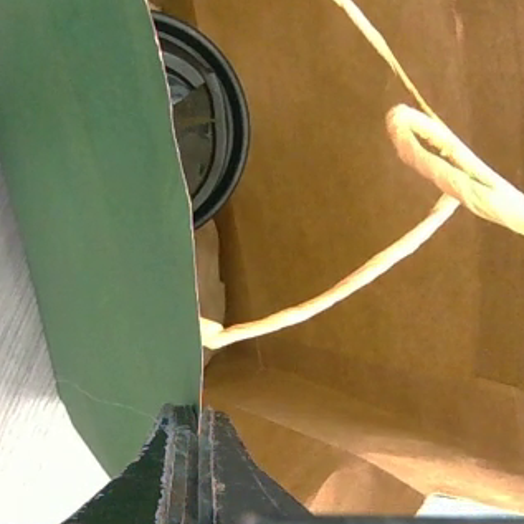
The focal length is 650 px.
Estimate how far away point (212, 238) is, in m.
0.36
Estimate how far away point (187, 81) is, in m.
0.24
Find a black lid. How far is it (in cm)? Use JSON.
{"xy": [210, 113], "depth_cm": 24.3}
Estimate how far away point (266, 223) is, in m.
0.32
